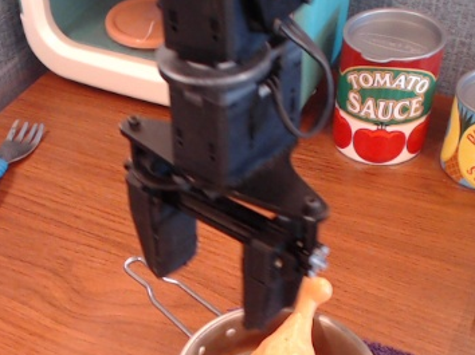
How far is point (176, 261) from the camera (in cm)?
36.8
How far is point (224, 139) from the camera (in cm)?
28.7
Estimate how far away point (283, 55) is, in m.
0.289
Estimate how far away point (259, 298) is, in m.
0.315
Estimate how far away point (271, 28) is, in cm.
26.6
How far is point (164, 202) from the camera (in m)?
0.342
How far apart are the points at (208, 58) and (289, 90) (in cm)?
4.3
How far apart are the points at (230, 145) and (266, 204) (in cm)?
2.5
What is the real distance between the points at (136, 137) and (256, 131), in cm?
5.6
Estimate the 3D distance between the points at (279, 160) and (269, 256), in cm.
4.0
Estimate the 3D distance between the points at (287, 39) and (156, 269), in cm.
11.8
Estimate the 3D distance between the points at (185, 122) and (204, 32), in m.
0.038
